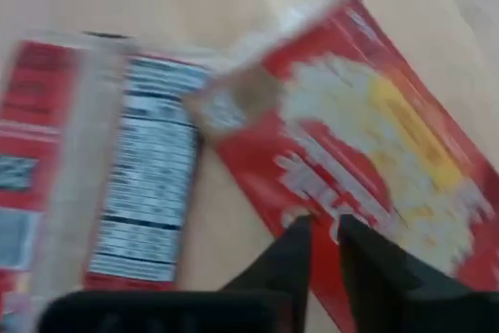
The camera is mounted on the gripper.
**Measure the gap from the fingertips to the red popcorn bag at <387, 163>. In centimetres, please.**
5.5 cm

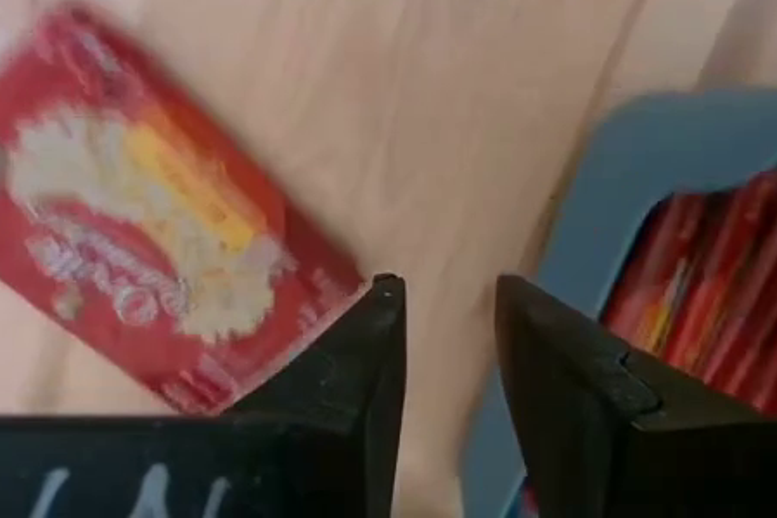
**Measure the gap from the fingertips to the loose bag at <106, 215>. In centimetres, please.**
17.5 cm

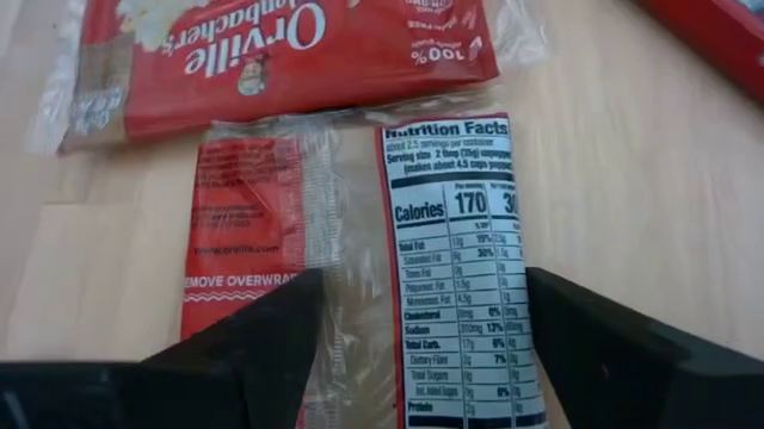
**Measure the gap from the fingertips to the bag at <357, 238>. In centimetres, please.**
2.2 cm

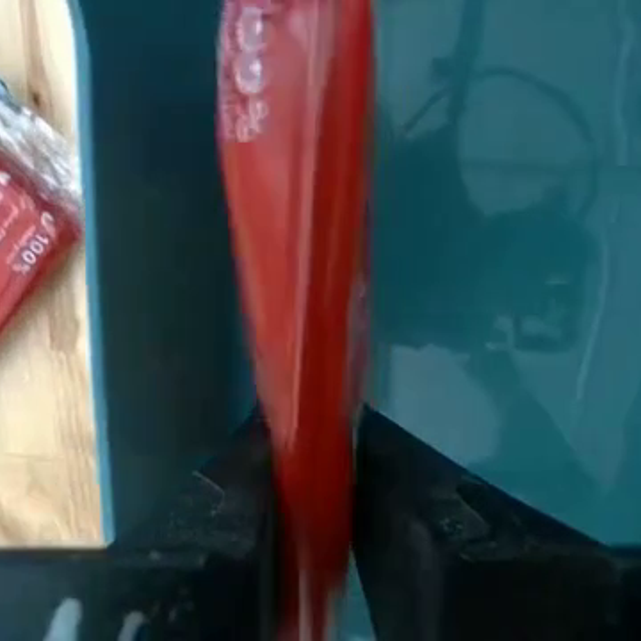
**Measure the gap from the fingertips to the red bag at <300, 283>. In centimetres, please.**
4.7 cm

